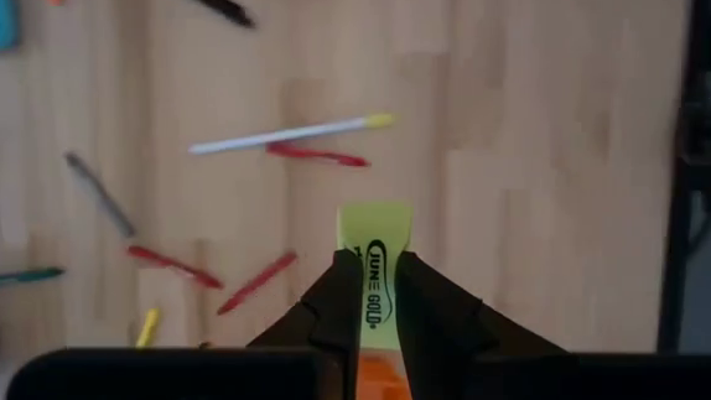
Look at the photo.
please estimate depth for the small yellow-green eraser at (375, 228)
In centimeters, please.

Estimated at 10.1 cm.

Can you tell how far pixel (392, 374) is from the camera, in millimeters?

About 320 mm.

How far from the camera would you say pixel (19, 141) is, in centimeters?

33.3 cm.

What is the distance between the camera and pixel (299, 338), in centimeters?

Looks like 6.2 cm.

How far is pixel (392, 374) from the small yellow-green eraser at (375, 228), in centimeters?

roughly 25.7 cm

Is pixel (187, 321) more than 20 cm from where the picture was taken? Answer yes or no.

Yes.

